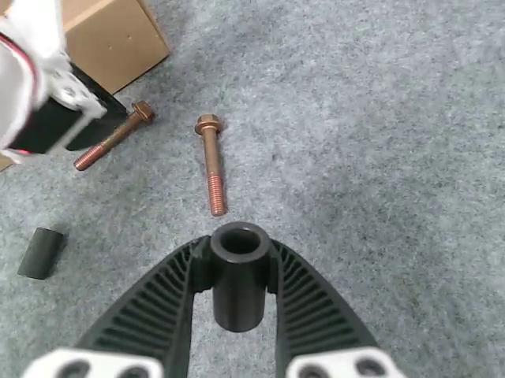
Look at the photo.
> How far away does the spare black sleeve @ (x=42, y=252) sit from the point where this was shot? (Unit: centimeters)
24.4 centimeters
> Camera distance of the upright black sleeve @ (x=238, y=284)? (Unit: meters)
0.117 meters
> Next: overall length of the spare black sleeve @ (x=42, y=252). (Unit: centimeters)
3.4 centimeters
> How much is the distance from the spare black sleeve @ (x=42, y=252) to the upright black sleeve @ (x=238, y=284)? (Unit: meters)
0.187 meters
